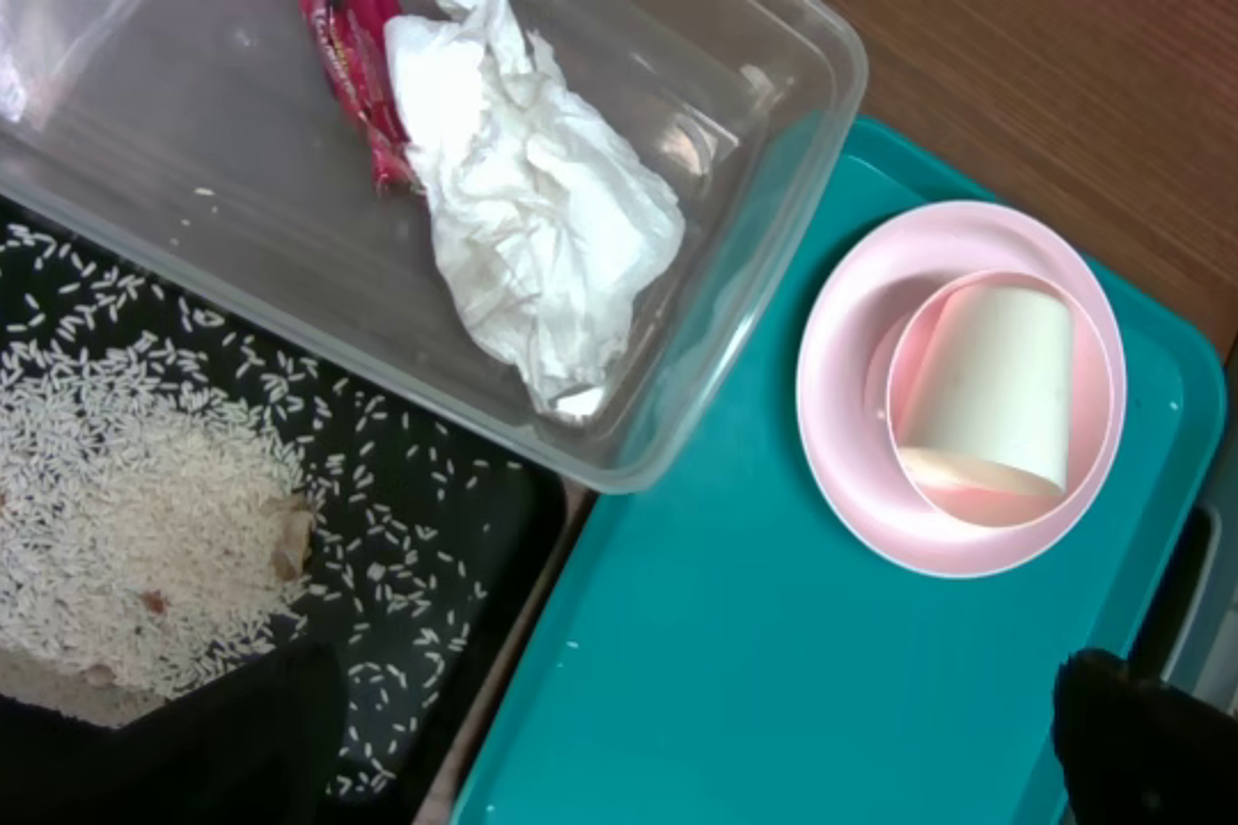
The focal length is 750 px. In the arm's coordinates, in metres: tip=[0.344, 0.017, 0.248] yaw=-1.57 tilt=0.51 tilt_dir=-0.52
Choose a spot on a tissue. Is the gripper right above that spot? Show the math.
Tissue: at (555, 216)
Spot straight below the gripper: (553, 476)
Offset right in the image ≈ -0.003 m
Offset up in the image ≈ 0.109 m
Image right, in the arm's axes = (cos(yaw), sin(yaw)) = (cos(-1.57), sin(-1.57)) = (0.001, -1.000)
Image up, in the arm's axes = (-sin(yaw), cos(yaw)) = (1.000, 0.001)
Move = offset right × image right + offset up × image up = -0.003 × (0.001, -1.000) + 0.109 × (1.000, 0.001) = (0.109, 0.003) m
Goal = tip + move = (0.344, 0.017) + (0.109, 0.003) = (0.453, 0.020) m
Distance to move = √(0.109² + 0.003²) = 0.109 m
Lined up (within 0.02 m)? 0.109 ≥ 0.02, so no
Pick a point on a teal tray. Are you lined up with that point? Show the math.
Teal tray: at (764, 679)
Spot straight below the gripper: (553, 476)
Offset right in the image ≈ 0.104 m
Offset up in the image ≈ -0.104 m
Image right, in the arm's axes = (cos(yaw), sin(yaw)) = (cos(-1.57), sin(-1.57)) = (0.001, -1.000)
Image up, in the arm's axes = (-sin(yaw), cos(yaw)) = (1.000, 0.001)
Move = offset right × image right + offset up × image up = 0.104 × (0.001, -1.000) + (-0.104) × (1.000, 0.001) = (-0.104, -0.104) m
Goal = tip + move = (0.344, 0.017) + (-0.104, -0.104) = (0.240, -0.087) m
Distance to move = √((-0.104)² + (-0.104)²) = 0.147 m
Lined up (within 0.02 m)? 0.147 ≥ 0.02, so no
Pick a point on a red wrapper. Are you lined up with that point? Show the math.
Red wrapper: at (363, 79)
Spot straight below the gripper: (553, 476)
Offset right in the image ≈ -0.075 m
Offset up in the image ≈ 0.154 m
Image right, in the arm's axes = (cos(yaw), sin(yaw)) = (cos(-1.57), sin(-1.57)) = (0.001, -1.000)
Image up, in the arm's axes = (-sin(yaw), cos(yaw)) = (1.000, 0.001)
Move = offset right × image right + offset up × image up = -0.075 × (0.001, -1.000) + 0.154 × (1.000, 0.001) = (0.154, 0.075) m
Goal = tip + move = (0.344, 0.017) + (0.154, 0.075) = (0.498, 0.092) m
Distance to move = √(0.154² + 0.075²) = 0.171 m
Lined up (within 0.02 m)? 0.171 ≥ 0.02, so no
